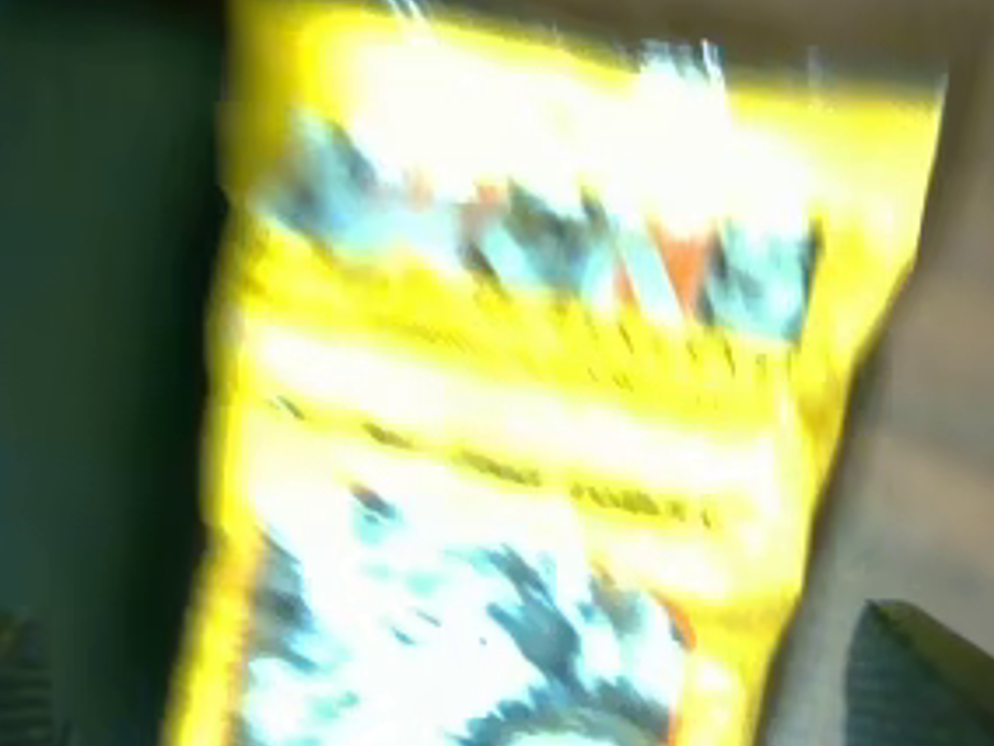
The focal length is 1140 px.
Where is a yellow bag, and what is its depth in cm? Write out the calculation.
Position in the image: (572, 236)
Endpoints: (211, 436), (817, 491)
Size in pixels = sqrt((817 - 211)^2 + (491 - 436)^2) = 608 px
Physical size ≈ 10.0 cm
Distance from the camera = focal length * physical size / size in pixels = 1140 * 10.0 / 608 = 18.8 cm
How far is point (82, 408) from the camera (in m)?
0.19
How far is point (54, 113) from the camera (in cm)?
16.9
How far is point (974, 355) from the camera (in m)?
0.17
